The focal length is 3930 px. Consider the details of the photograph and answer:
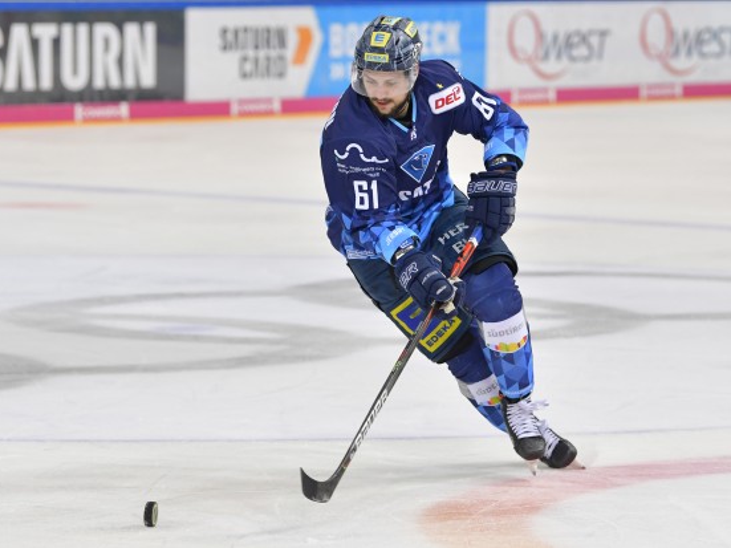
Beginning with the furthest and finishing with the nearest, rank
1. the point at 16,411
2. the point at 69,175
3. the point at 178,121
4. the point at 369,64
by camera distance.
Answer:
the point at 178,121, the point at 69,175, the point at 16,411, the point at 369,64

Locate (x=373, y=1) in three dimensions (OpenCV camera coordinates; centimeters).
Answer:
(9, -301, 4353)

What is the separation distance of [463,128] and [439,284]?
3.52 ft

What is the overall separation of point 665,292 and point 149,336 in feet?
11.1

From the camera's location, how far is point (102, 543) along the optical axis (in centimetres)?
1024

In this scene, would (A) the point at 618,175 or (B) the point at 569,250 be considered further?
(A) the point at 618,175

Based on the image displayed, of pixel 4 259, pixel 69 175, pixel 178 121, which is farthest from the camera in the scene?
pixel 178 121

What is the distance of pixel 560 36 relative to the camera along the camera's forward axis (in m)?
45.6

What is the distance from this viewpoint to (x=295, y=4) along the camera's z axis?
42061mm

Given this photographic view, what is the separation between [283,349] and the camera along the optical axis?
16.3 metres

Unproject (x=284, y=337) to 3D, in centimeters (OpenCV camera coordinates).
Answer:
(-35, 27, 1684)

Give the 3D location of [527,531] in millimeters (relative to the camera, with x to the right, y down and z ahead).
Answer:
(431, 686, 10469)

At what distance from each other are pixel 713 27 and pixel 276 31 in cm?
787

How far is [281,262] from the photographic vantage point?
850 inches

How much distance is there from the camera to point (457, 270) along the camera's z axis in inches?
460

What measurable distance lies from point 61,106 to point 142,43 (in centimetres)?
125

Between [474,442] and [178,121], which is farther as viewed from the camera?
[178,121]

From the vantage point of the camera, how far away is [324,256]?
22.1 metres

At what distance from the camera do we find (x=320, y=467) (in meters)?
12.1

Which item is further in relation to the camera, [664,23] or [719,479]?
[664,23]

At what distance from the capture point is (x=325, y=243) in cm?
2325

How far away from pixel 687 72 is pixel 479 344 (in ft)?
117

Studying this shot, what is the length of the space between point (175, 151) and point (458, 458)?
73.3ft
